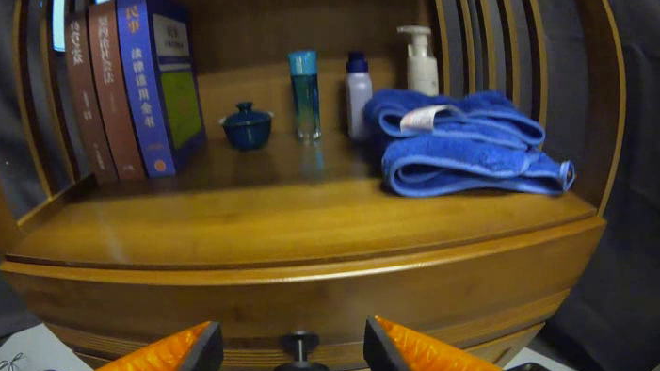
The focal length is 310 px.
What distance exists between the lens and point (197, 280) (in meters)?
0.154

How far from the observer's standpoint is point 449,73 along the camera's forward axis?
0.435m

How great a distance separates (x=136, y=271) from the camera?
0.158 meters

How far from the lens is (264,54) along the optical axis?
1.414ft

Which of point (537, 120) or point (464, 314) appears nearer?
point (464, 314)

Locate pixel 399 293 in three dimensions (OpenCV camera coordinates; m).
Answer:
(0.043, 0.071, 0.168)

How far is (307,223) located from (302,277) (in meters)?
0.057

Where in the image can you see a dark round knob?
[298,356]

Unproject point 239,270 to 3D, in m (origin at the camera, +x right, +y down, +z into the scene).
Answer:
(-0.051, 0.056, 0.164)

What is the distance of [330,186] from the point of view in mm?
265

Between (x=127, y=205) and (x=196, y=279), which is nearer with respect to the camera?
(x=196, y=279)

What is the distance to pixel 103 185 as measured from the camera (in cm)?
30.4

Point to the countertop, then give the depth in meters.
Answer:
(283, 219), 0.213 meters

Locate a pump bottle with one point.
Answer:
(421, 62)

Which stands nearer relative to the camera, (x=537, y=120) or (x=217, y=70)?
(x=537, y=120)

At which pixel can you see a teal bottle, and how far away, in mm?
(302, 96), 379 mm

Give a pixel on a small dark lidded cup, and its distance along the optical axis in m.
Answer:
(246, 126), 0.361 m

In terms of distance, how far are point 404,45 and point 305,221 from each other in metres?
0.399

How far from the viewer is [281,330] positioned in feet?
0.564

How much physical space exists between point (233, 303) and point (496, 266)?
0.540ft

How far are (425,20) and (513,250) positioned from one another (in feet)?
1.466

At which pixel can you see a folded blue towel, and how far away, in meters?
[467,144], 0.221 meters

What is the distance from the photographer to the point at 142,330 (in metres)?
0.165
